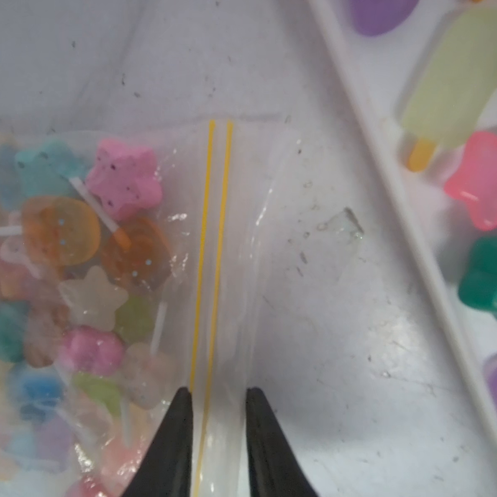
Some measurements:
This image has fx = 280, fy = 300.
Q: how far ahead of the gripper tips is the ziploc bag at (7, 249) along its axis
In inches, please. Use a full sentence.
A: To be level with the ziploc bag at (7, 249), the gripper must still advance 0.7 inches.
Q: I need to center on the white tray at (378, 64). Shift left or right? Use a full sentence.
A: From the hand's current position, the white tray at (378, 64) is to the right.
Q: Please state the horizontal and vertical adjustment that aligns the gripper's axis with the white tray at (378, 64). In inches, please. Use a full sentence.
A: The alignment correction needed for the white tray at (378, 64) in the end effector's frame is 1.6 inches to the right and 3.7 inches up.
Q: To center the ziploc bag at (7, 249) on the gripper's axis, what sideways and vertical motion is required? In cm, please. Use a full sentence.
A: The in-plane displacement from the gripper axis to the ziploc bag at (7, 249) amounts to 6.9 centimetres to the left and 4.6 centimetres up.
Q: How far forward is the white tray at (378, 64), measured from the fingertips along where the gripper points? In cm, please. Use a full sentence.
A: In the pointing direction, the distance still to close between the jaws and the white tray at (378, 64) is 2.2 centimetres.
